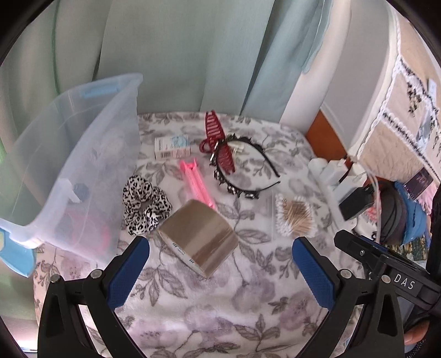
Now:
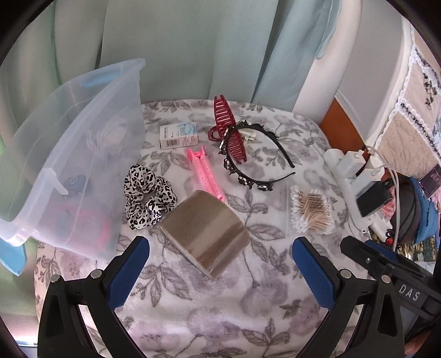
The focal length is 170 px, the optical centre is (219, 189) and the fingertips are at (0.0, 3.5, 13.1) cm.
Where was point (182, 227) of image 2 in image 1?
[179, 231]
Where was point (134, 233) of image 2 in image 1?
[133, 237]
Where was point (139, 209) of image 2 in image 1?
[138, 217]
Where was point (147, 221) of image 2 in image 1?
[145, 227]
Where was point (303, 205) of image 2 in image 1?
[287, 212]
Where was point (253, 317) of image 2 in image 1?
[244, 313]
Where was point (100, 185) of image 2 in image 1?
[99, 193]
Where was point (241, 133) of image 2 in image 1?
[230, 146]
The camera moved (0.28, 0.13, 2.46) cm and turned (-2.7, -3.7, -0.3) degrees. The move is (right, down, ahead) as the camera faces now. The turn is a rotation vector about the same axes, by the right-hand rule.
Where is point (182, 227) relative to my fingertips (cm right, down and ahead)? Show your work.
In image 1: (179, 231)
Lens distortion: small
Without the rotation = (179, 231) rotated by (2.7, 3.7, 0.3) degrees = (191, 222)
Shift in x = 191 - 182 = 9 px, too small to triangulate
Estimated depth ~ 14.0 cm
Right of the camera ~ -3.2 cm
Down from the camera ~ 3.2 cm
Offset = (right, down, depth) - fingertips = (-3.2, 3.2, 14.0) - (0.0, 3.5, 13.1) = (-3.2, -0.3, 0.9) cm
Would closing now pinch that exact spot? maybe
